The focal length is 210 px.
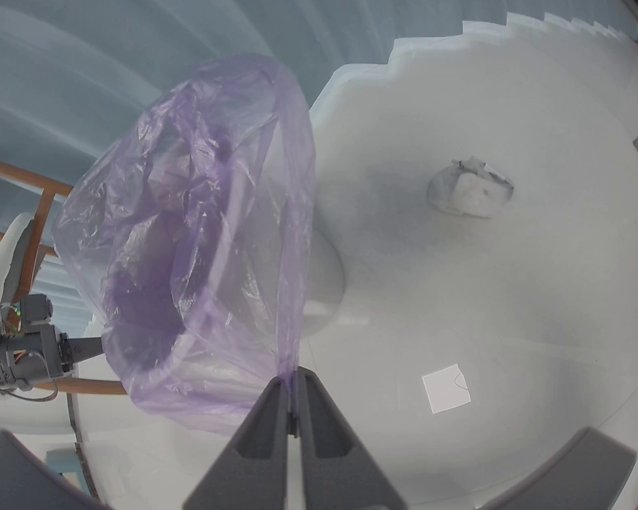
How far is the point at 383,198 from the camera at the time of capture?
327 millimetres

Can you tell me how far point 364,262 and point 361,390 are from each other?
0.181 metres

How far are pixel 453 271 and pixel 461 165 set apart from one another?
13.2cm

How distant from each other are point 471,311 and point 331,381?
212mm

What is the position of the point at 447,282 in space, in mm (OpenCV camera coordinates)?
(169, 33, 255)

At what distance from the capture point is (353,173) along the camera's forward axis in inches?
14.32

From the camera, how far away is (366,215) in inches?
13.02

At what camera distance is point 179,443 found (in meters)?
0.356

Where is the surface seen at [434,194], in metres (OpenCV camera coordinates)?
(0.165, -0.086, 0.280)

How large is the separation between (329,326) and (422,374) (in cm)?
14.5

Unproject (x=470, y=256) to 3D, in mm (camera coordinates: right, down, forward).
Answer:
(201, 0, 251)

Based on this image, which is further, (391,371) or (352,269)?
(352,269)

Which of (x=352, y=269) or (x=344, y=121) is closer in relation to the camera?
(x=352, y=269)

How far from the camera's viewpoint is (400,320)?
267 millimetres

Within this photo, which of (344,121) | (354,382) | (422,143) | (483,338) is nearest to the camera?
(483,338)

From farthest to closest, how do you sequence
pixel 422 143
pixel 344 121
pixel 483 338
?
pixel 344 121
pixel 422 143
pixel 483 338

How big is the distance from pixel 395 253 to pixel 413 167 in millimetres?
149

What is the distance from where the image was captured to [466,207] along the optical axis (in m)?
0.231

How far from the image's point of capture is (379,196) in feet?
1.084

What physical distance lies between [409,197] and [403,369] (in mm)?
244

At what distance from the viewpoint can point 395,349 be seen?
0.258 metres

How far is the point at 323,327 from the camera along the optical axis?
12.04 inches

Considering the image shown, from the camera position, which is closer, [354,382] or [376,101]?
[354,382]
